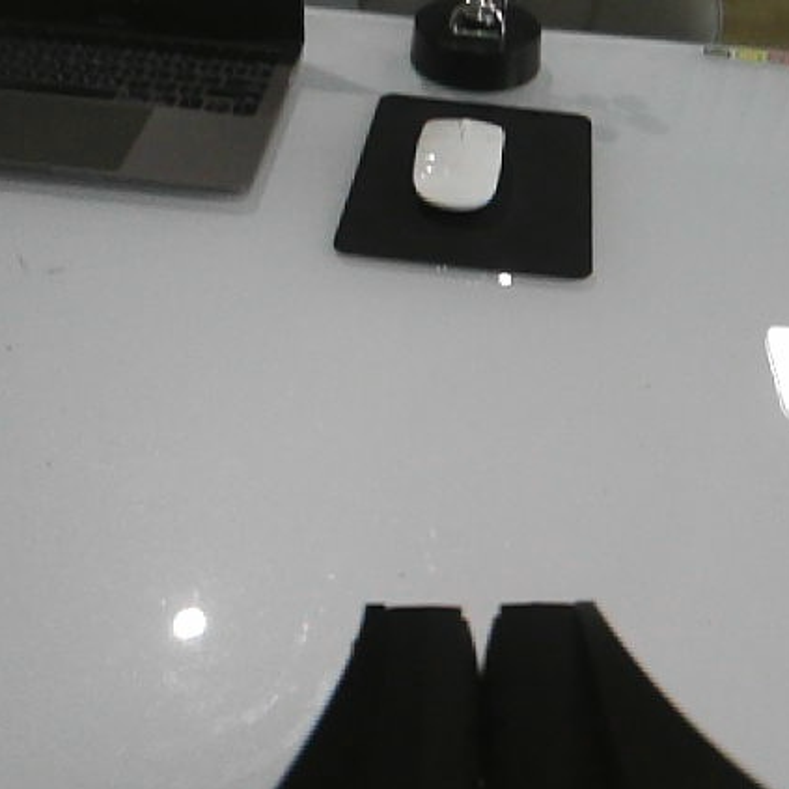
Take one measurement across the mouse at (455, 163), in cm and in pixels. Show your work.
Real size ≈ 5.8 cm
Edge pixels: (414, 157), (499, 170)
Size in pixels = sqrt((499 - 414)^2 + (170 - 157)^2) = 86 px
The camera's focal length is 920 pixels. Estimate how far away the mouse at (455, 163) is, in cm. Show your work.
Depth = focal length * real size / size in pixels = 920 * 5.8 / 86 = 62.0 cm
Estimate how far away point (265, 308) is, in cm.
53.2
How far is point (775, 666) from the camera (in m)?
0.39
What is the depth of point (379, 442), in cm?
46.5
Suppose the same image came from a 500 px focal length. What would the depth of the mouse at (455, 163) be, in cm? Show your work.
Depth = focal length * real size / size in pixels = 500 * 5.8 / 86 = 33.7 cm
